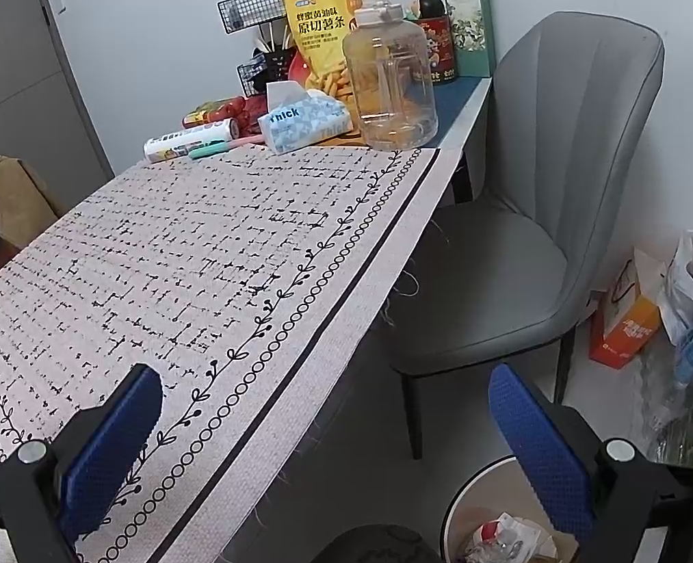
depth excess of point (480, 402) over point (470, 102): 34 cm
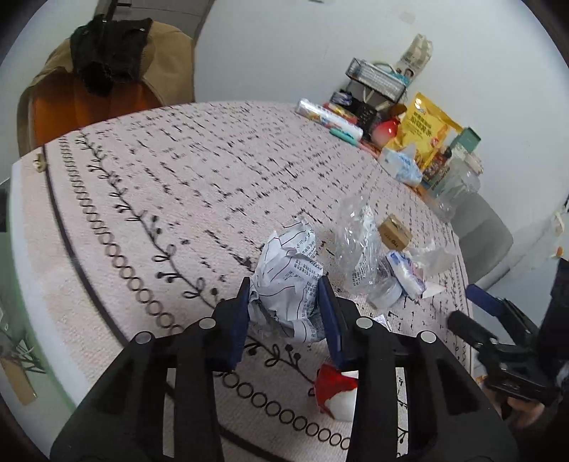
depth excess of point (232, 110) over point (136, 309): 28 cm
